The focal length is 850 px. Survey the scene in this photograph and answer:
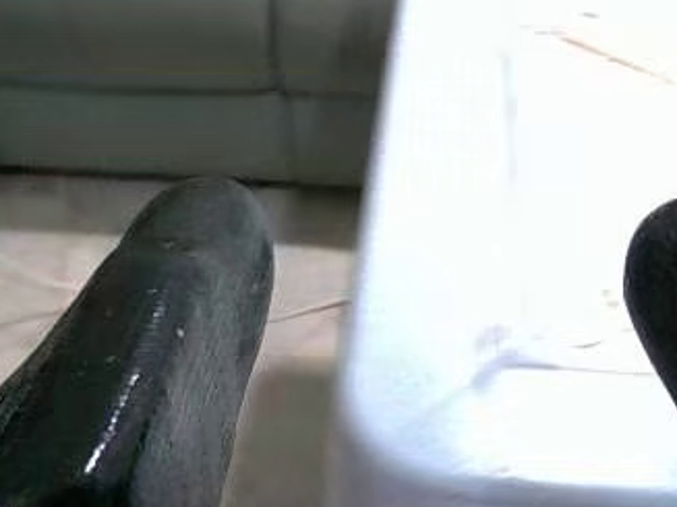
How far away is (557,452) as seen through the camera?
0.511 feet

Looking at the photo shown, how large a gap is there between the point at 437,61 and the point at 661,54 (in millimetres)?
75

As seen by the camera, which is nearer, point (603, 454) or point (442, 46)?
point (603, 454)

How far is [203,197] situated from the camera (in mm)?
95

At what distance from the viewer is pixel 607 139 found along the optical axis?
0.746 ft

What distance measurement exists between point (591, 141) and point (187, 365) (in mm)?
181

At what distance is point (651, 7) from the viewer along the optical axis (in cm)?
28.9

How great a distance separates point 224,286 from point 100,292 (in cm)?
1.3

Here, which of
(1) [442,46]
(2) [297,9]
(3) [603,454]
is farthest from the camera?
(2) [297,9]

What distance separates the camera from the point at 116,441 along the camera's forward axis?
62mm

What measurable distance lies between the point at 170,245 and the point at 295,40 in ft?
3.293

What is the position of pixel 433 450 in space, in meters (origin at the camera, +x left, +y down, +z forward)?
(-0.018, 0.036, 0.158)

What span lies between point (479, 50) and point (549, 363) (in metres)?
0.130

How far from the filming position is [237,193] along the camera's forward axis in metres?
0.101

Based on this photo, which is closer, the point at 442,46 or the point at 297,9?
the point at 442,46

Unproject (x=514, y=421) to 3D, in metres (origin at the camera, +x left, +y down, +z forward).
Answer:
(-0.034, 0.032, 0.160)

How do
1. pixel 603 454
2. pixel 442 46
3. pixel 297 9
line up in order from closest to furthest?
pixel 603 454, pixel 442 46, pixel 297 9

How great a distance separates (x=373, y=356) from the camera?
0.560ft

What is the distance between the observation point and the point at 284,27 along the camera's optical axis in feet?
3.401

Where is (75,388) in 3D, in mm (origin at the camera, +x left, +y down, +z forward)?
(20, 10, 65)

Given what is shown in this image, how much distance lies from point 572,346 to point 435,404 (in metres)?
0.033

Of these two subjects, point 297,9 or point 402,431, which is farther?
point 297,9

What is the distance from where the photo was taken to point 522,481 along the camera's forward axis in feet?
0.508
